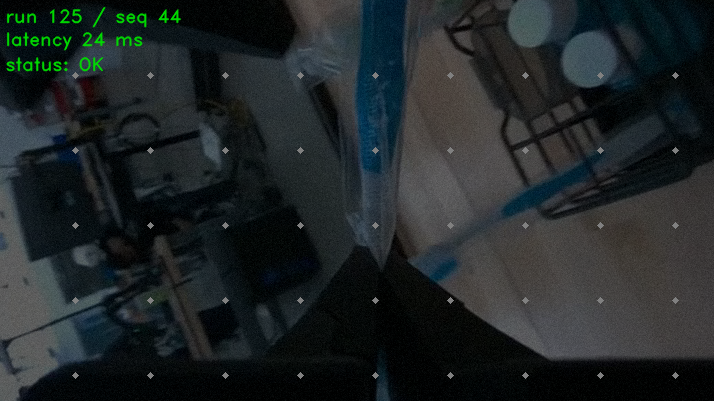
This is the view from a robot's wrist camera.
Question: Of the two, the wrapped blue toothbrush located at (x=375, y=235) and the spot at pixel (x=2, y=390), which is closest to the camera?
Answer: The wrapped blue toothbrush located at (x=375, y=235)

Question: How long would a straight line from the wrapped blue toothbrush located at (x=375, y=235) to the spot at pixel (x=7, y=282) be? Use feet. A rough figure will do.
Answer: 14 feet

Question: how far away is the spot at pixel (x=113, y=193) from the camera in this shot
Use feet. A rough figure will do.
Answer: 8 feet

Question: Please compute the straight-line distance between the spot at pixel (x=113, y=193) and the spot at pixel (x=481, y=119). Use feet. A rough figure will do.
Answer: 9 feet

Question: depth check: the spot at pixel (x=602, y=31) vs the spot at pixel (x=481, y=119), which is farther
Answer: The spot at pixel (x=481, y=119)

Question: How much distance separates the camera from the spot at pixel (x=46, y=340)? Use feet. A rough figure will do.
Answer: 11 feet

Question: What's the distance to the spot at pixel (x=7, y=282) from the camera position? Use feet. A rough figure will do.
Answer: 11 feet

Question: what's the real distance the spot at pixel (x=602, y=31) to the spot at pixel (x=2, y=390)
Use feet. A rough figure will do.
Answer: 14 feet

